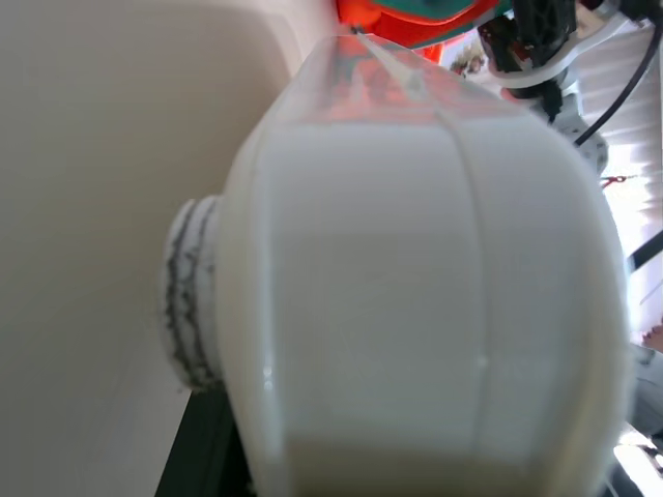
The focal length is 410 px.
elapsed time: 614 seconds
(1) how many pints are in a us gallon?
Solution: 8 pints
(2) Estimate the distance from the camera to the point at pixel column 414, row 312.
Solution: 6.1 centimetres.
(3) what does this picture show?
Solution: a close-up of a white plastic bottle with a ribbed cap beside a plain pale surface, with some orange and green stuff and cables behind it.
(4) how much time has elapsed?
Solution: 614 seconds
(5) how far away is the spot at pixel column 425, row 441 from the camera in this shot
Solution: 6.3 centimetres or so.
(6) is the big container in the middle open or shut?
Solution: it's shut.
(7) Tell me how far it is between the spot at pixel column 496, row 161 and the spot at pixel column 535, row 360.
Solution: Straight line: 3.2 centimetres.
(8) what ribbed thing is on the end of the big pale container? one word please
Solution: cap
